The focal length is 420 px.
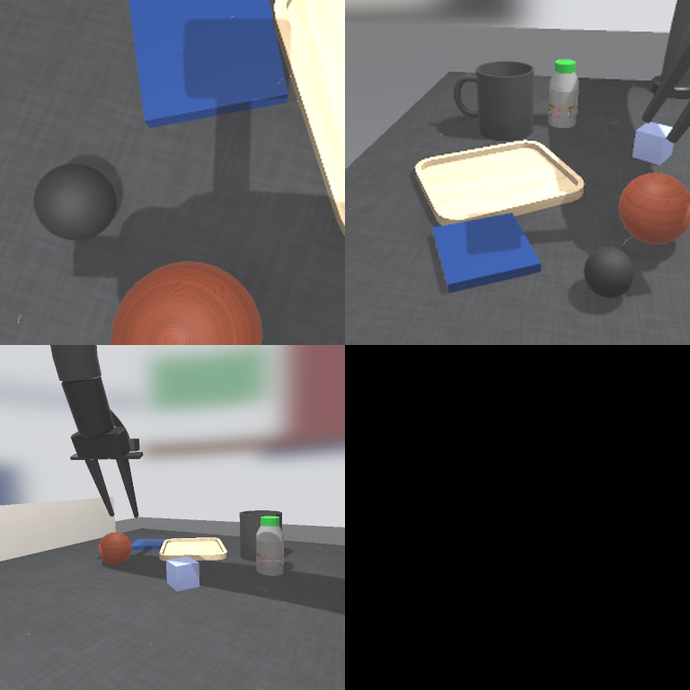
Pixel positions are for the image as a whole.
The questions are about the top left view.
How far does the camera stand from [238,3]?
10.10 inches

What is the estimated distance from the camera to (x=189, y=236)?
0.23 metres

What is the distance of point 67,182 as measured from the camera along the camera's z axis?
0.21m

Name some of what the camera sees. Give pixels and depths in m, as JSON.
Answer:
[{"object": "tile", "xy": [207, 50], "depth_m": 0.251}, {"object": "ball", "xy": [189, 337], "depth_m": 0.149}]

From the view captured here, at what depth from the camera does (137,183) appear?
0.805 feet
